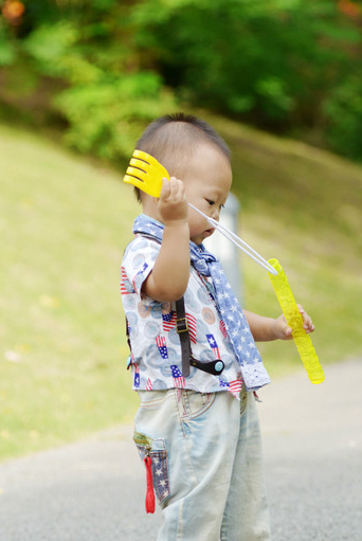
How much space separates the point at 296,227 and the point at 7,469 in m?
9.51

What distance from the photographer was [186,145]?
2.81 meters

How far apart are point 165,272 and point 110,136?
1058cm

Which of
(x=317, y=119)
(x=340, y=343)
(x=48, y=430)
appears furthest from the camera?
(x=317, y=119)

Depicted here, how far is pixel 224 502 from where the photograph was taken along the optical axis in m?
2.76

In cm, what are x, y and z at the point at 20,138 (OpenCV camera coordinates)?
(-214, -177, 1302)

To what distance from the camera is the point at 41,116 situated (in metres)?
14.2

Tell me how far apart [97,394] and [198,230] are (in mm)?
4469

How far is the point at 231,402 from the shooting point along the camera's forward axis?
2.80 metres

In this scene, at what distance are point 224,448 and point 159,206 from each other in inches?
27.7

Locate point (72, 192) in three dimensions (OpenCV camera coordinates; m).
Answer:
(-1.30, -0.94, 11.74)

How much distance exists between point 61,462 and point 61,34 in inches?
318

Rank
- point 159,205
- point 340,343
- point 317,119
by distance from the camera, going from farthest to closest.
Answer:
point 317,119
point 340,343
point 159,205

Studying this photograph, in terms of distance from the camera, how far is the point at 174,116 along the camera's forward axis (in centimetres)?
292

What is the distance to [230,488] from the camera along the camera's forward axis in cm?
289

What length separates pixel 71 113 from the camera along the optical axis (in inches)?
505

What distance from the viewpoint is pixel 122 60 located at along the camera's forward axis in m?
13.0

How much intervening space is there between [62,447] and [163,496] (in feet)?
10.6

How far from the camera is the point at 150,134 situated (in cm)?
286

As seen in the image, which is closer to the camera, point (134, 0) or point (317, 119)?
point (134, 0)

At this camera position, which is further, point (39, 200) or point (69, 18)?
point (69, 18)

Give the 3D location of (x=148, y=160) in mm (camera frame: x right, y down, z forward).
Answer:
(-89, -302, 2671)
